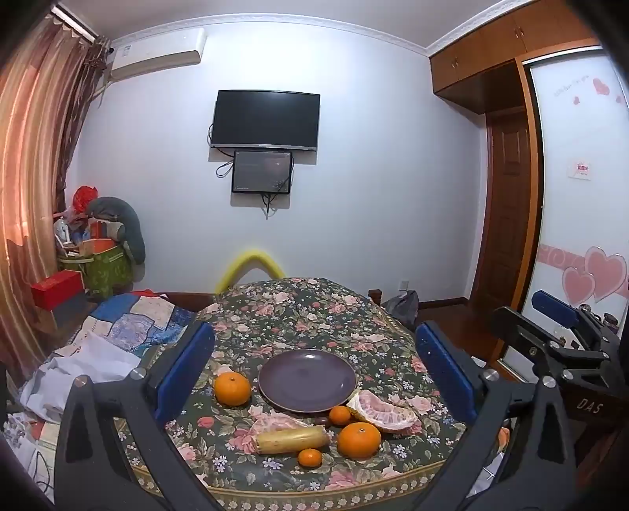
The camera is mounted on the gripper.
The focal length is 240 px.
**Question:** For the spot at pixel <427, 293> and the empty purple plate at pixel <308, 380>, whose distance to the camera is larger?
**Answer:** spot at pixel <427, 293>

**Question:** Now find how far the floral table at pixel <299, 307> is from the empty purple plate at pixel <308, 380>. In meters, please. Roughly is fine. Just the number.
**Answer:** 0.38

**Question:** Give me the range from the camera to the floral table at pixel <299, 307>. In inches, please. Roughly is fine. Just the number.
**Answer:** 32

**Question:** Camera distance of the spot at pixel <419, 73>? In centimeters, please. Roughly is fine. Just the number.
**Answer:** 157

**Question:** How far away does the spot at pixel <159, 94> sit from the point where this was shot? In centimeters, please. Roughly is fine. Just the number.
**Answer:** 125

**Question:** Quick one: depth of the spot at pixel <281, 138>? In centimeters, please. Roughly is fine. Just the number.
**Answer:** 147

